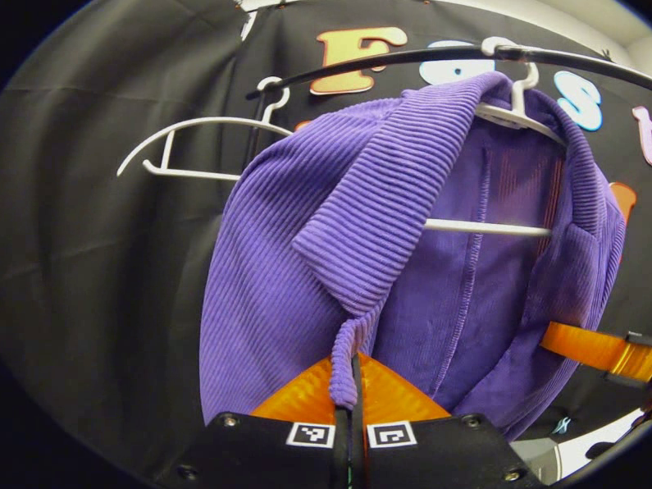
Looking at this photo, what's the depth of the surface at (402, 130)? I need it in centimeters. Maybe 10.4 cm.
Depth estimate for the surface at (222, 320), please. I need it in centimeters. Maybe 14.6 cm.
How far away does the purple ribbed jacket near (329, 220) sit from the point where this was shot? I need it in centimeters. 10.8 cm from the camera.
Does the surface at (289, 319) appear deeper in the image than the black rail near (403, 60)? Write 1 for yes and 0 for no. 0
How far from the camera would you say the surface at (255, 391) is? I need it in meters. The surface at (255, 391) sits about 0.151 m away.
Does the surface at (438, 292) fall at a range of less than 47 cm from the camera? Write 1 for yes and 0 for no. 1
